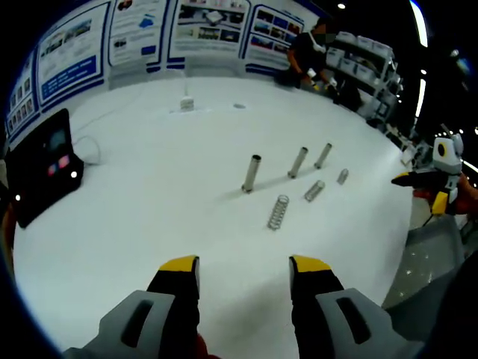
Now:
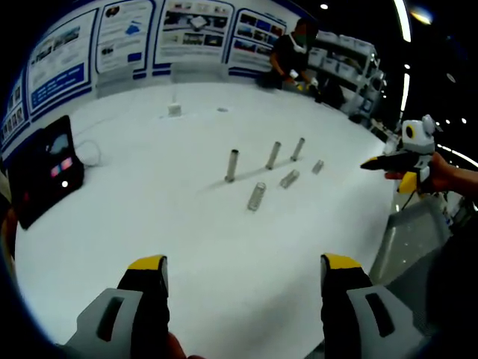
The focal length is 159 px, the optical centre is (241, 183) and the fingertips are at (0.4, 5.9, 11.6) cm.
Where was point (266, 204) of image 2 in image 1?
[288, 221]
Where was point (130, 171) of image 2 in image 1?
[133, 173]
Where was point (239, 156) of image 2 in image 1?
[260, 163]
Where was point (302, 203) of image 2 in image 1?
[327, 220]
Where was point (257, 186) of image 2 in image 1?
[279, 200]
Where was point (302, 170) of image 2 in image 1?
[327, 181]
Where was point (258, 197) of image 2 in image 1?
[279, 213]
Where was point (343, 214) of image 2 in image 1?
[368, 232]
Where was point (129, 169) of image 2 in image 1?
[132, 170]
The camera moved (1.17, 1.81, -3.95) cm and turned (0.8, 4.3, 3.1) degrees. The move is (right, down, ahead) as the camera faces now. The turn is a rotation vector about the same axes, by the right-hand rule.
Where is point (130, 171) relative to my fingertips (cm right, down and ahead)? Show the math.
In image 1: (133, 173)
Lens distortion: too large to triangulate
Estimated depth ≈ 23.1 cm
Right of the camera ≈ -19.7 cm
Down from the camera ≈ -2.1 cm
From the fingertips = (right, down, depth) - fingertips = (-19.7, -2.1, 23.1) - (0.4, 5.9, 11.6) = (-20.1, -8.0, 11.5) cm
Would closing now pinch that exact spot? no
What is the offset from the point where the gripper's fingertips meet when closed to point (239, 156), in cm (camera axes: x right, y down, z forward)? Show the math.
In image 1: (260, 163)
Lens distortion: small
Corrected for the turn = (260, 163) rotated by (-0.8, -4.3, -3.1) degrees = (247, 165)
Disparity in y = 165 - 156 = 9 px, too small to triangulate
Estimated depth ≈ 32.0 cm
Right of the camera = (x - centre x) · depth / focal length = (239 - 241) · 32.0 / 159 = -0.4 cm
Down from the camera = (y - centre y) · depth / focal length = (156 - 183) · 32.0 / 159 = -5.4 cm
From the fingertips = (right, down, depth) - fingertips = (-0.4, -5.4, 32.0) - (0.4, 5.9, 11.6) = (-0.8, -11.3, 20.4) cm
Would closing now pinch that exact spot? no
